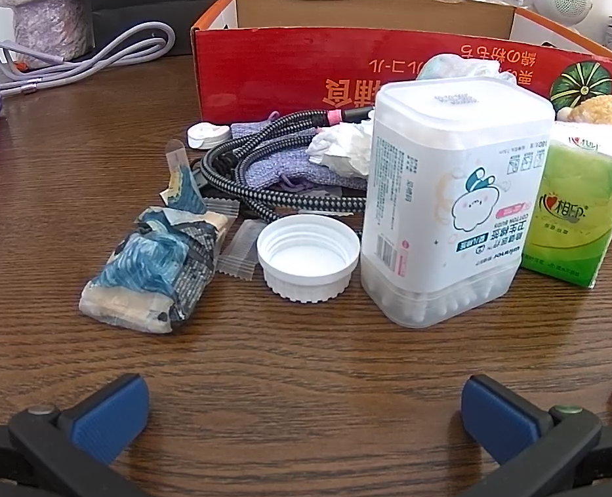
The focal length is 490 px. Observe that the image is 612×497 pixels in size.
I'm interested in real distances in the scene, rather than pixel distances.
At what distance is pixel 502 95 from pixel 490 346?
0.10m

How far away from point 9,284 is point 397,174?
0.597ft

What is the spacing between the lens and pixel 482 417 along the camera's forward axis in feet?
0.41

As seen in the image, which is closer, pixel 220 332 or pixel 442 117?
pixel 442 117

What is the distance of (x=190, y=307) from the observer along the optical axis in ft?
0.59

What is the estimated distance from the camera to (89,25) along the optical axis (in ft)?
1.83

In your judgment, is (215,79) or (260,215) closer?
(260,215)

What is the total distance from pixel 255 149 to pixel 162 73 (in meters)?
0.25

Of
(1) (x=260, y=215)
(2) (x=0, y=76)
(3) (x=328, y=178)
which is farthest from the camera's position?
(2) (x=0, y=76)

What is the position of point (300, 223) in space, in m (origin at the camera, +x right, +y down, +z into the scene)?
(-0.003, -0.010, 0.208)

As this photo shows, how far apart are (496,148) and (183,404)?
0.434 ft

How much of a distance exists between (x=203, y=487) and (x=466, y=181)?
0.405 ft

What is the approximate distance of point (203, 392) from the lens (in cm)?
15.9

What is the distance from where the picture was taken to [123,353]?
17.1 cm

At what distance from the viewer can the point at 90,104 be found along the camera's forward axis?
0.40 m

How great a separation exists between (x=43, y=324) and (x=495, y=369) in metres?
0.18

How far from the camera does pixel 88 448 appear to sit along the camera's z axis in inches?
3.97

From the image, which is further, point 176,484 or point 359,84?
point 359,84

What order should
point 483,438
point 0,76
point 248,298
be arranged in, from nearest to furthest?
point 483,438, point 248,298, point 0,76

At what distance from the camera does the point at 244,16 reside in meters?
0.50

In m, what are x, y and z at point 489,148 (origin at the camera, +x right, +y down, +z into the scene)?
(0.058, -0.032, 0.145)

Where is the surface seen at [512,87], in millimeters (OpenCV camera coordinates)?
(80, -63, 172)

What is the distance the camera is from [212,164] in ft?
0.85
